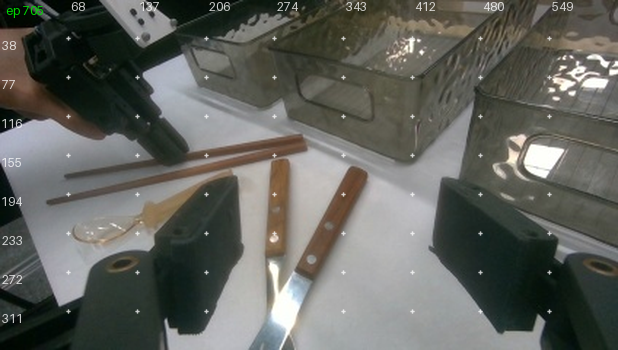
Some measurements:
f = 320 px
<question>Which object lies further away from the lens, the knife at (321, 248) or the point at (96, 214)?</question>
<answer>the point at (96, 214)</answer>
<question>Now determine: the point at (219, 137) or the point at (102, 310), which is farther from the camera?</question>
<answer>the point at (219, 137)</answer>
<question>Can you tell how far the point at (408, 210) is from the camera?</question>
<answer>approx. 224 millimetres</answer>
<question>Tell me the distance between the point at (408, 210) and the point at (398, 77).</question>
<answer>approx. 91 millimetres</answer>
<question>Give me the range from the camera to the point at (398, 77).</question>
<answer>approx. 210 millimetres</answer>
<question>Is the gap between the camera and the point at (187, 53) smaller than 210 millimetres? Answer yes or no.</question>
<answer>no</answer>
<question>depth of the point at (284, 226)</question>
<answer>approx. 218 millimetres</answer>
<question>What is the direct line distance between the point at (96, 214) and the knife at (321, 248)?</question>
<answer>approx. 208 millimetres</answer>
